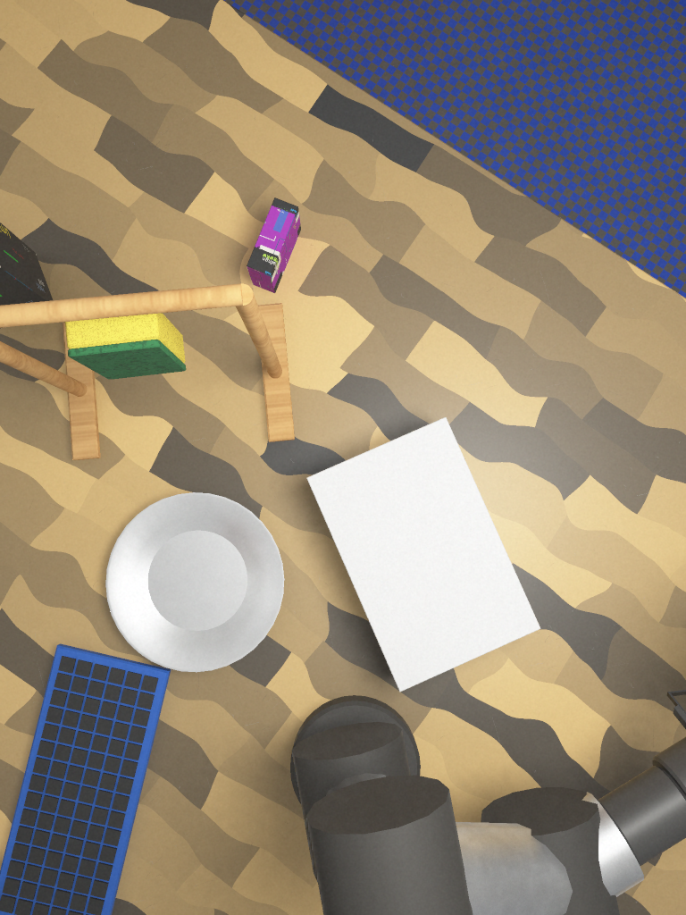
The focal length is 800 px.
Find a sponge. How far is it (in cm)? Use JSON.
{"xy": [127, 346], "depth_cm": 60.4}
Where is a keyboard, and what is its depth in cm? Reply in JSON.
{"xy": [81, 784], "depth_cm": 89.4}
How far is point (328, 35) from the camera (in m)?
1.701
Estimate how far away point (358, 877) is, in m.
0.553
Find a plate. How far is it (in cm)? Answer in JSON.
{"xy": [195, 582], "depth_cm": 92.0}
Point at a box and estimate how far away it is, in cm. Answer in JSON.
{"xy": [422, 554], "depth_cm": 84.2}
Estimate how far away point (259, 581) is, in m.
0.915
